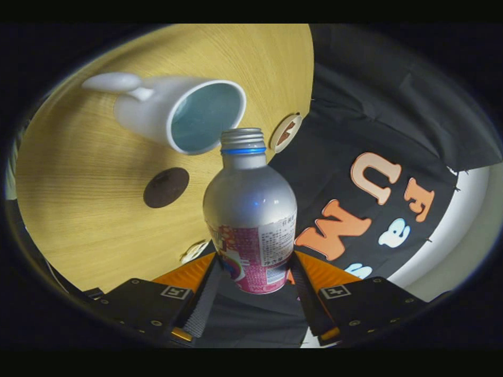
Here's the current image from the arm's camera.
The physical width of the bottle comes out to 63 millimetres.
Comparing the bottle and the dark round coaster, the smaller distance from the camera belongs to the bottle.
